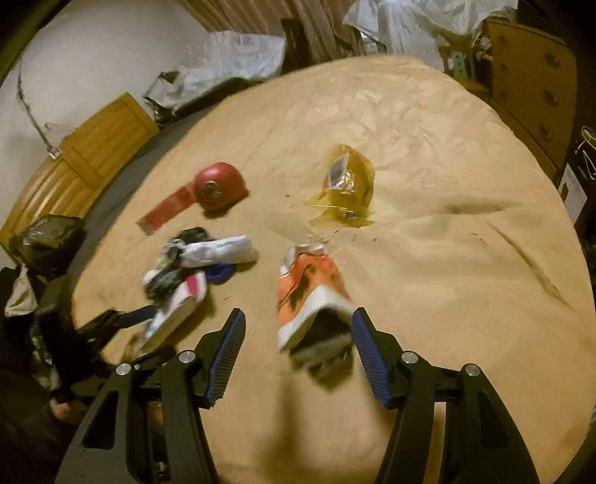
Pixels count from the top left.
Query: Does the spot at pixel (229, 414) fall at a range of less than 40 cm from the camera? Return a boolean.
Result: true
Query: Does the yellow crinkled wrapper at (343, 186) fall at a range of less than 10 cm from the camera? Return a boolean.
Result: false
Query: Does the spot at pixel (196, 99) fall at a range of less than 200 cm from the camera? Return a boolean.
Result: true
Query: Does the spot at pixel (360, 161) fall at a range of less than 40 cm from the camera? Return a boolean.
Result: true
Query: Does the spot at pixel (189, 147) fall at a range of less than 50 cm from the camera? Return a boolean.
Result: false
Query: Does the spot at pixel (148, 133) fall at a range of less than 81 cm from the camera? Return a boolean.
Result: false
